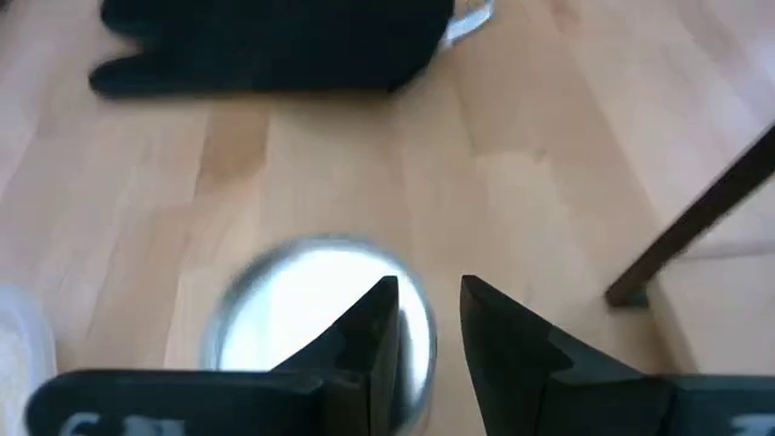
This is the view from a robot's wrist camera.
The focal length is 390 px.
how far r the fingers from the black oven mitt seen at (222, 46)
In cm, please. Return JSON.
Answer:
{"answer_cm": 29.7}
